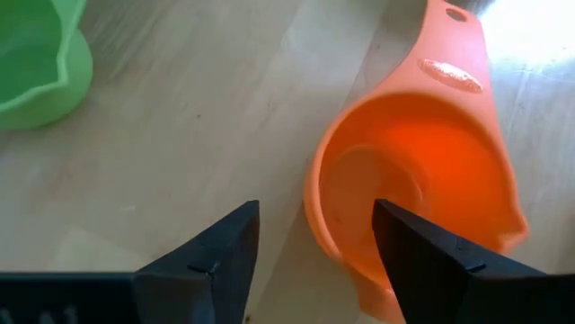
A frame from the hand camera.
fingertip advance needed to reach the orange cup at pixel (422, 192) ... 0.04 m.
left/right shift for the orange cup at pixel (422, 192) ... Right by 0.06 m.
